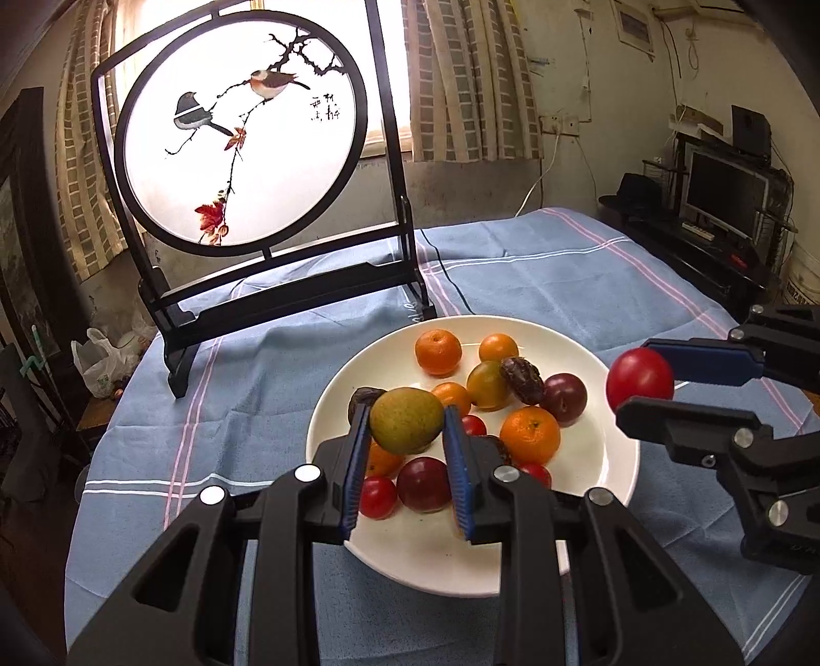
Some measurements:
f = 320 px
(1) closer to camera: the white plate or the green-brown fruit? Answer in JSON.
Solution: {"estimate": "green-brown fruit"}
(2) Find the true width of the green-brown fruit. Report lengths in meters. Answer in JSON.
Solution: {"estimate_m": 0.027}
